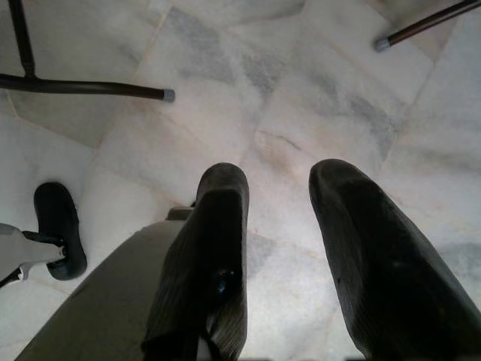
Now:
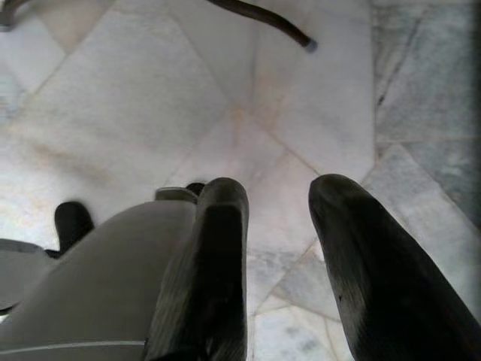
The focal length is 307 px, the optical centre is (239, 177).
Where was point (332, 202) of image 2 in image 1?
on the gripper
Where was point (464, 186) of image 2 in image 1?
out of view
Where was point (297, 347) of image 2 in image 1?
out of view
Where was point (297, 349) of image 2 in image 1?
out of view
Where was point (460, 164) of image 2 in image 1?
out of view
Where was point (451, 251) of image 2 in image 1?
out of view
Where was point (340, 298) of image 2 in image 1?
on the gripper
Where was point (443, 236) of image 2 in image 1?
out of view
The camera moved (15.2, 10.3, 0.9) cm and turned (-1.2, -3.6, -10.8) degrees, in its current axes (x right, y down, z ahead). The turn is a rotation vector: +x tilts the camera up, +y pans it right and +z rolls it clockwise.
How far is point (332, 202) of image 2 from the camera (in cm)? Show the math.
Match in image 1: it moves with the camera, so can't triangulate
Estimated depth ≈ 8.1 cm
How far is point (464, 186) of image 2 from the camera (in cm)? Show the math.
Match in image 1: out of view, so can't triangulate
Estimated depth ≈ 62.6 cm
